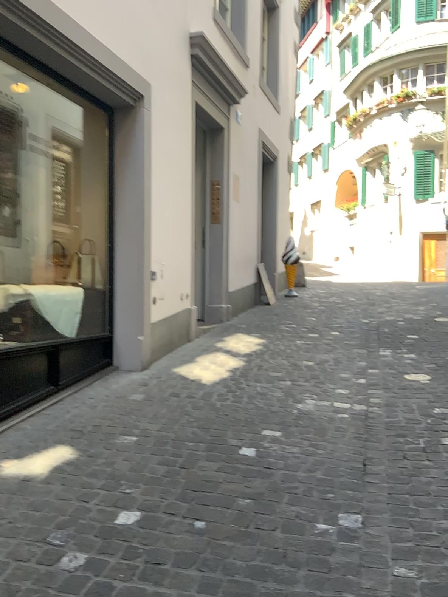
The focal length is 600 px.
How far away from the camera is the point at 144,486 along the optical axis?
2.72 metres

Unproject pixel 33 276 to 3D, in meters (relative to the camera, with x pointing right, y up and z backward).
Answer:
(-1.46, 0.17, -4.64)

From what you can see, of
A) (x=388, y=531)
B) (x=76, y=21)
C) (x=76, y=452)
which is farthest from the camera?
(x=76, y=21)

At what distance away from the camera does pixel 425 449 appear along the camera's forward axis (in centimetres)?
311

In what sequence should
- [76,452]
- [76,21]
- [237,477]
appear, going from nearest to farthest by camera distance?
[237,477]
[76,452]
[76,21]

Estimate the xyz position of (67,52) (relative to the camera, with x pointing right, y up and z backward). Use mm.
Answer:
(-953, 1505, -3693)

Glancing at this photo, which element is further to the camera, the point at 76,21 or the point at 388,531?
the point at 76,21

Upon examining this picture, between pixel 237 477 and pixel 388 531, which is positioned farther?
pixel 237 477

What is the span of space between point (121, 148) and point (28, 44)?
53.7 inches

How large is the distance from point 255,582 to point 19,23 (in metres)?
3.01

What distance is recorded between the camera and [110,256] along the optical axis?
4990 millimetres

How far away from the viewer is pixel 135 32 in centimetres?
463

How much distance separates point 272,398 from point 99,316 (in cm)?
168

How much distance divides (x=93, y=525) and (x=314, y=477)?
104 centimetres

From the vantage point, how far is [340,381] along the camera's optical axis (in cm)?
440

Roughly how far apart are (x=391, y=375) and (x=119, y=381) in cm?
200

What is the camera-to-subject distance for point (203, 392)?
4.13 meters

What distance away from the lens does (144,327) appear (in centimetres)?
481

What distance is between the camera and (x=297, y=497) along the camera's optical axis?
8.63 feet

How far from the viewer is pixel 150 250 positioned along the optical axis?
4840 millimetres

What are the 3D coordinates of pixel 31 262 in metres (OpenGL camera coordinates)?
(-1.49, 0.28, -4.65)

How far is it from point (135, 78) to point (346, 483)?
332cm
